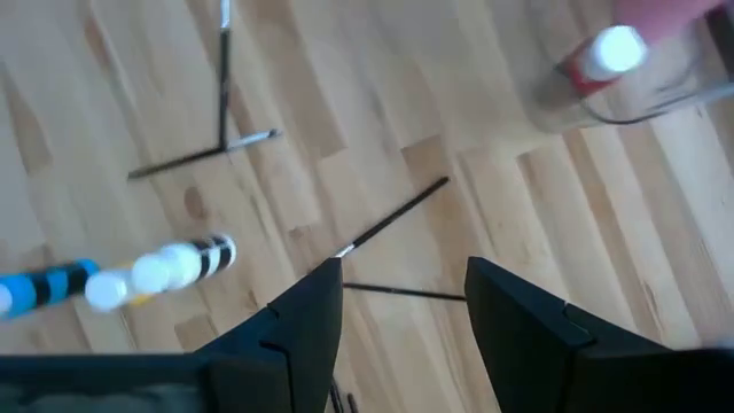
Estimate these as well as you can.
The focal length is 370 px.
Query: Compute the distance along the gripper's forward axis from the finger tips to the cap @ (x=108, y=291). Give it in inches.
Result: 4.7 inches in the pointing direction.
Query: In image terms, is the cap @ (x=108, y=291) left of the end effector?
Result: yes
